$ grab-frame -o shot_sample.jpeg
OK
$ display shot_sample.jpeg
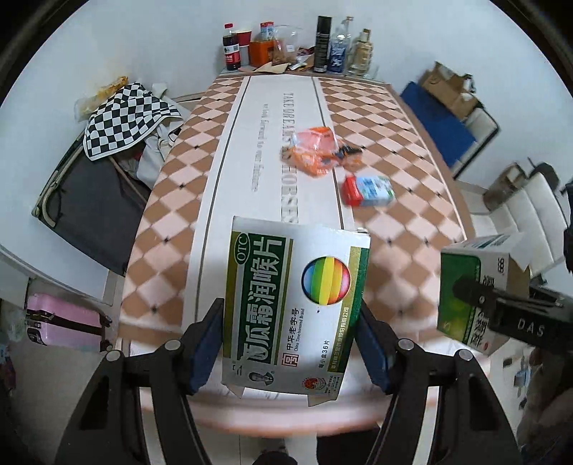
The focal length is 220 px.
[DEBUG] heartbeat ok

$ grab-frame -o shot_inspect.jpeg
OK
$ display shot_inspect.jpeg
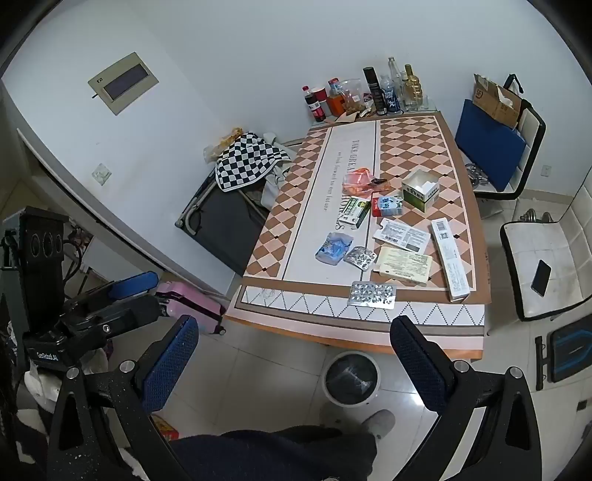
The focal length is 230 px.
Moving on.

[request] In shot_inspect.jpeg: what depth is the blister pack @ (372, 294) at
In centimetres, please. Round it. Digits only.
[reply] 51
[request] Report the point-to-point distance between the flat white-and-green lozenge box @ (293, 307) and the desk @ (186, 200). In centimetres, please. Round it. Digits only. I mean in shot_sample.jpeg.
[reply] 35
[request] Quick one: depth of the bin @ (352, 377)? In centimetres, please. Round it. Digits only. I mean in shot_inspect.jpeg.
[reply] 98
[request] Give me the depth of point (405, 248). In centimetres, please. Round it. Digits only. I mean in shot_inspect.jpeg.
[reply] 52
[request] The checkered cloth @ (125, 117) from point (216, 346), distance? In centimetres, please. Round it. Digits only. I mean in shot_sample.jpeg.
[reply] 107
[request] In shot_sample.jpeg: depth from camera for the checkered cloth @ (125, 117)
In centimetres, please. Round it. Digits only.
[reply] 65
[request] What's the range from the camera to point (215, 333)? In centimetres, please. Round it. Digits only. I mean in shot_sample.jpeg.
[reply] 9
